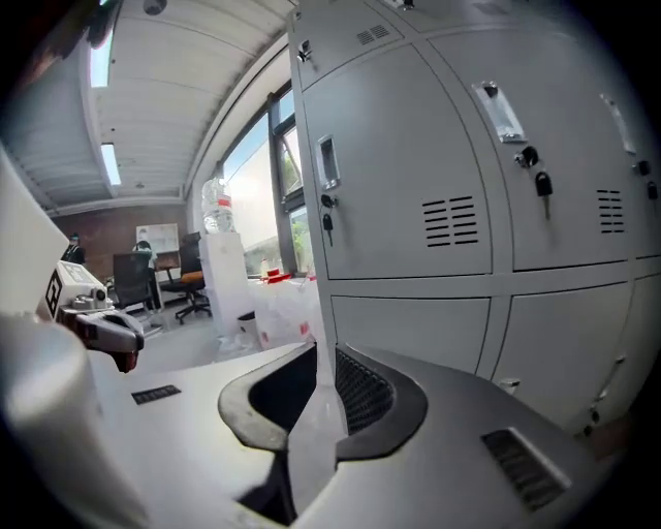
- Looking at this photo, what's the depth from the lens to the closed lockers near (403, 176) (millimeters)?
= 186
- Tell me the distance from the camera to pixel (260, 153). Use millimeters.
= 1558
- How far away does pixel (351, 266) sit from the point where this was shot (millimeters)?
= 262
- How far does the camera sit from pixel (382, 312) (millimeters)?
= 242
